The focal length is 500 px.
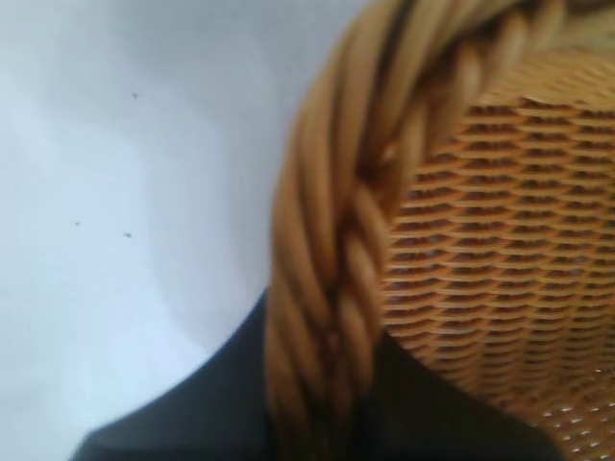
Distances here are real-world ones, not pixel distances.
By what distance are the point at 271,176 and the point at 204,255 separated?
0.036 metres

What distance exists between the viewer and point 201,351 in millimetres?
185

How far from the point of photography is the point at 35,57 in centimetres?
13.4

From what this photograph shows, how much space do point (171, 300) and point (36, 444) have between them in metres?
0.072

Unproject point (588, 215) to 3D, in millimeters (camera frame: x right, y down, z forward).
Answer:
(101, -1, 184)

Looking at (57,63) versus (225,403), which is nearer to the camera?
(225,403)

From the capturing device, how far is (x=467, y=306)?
7.19 inches

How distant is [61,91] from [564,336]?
19.9 centimetres

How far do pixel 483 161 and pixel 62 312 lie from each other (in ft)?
0.484

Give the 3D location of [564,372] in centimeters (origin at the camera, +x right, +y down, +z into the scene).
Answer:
(10.2, 6.3, 20.3)

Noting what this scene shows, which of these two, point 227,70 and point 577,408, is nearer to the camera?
point 227,70

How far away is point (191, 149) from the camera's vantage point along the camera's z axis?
0.156 m

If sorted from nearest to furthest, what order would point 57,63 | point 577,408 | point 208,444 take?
point 208,444 → point 57,63 → point 577,408

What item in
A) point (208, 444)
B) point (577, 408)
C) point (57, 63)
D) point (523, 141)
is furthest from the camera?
point (577, 408)

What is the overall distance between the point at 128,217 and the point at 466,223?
112 millimetres

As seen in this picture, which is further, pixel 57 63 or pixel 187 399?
pixel 57 63

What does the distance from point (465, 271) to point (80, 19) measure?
0.144m

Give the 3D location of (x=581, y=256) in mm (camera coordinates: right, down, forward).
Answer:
(102, 15, 190)

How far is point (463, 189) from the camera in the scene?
6.58 inches

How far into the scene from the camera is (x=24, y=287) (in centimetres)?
15.7

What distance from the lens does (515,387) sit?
201 millimetres

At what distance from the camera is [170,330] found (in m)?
0.178

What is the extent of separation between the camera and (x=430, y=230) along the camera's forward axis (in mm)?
168
